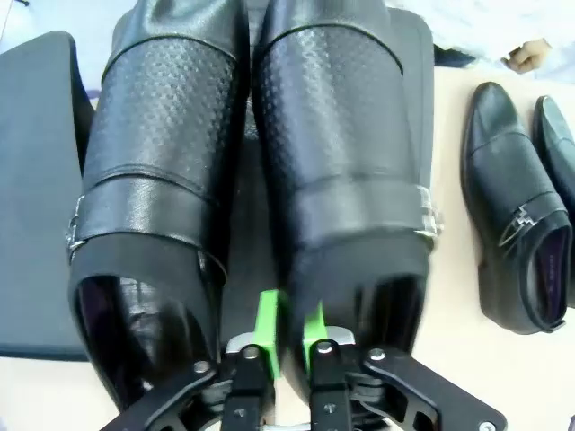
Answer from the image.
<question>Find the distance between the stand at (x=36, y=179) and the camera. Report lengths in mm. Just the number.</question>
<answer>178</answer>
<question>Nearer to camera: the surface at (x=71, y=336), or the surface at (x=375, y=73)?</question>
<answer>surface at (x=375, y=73)</answer>
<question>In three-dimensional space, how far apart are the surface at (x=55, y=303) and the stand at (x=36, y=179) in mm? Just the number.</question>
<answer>99</answer>
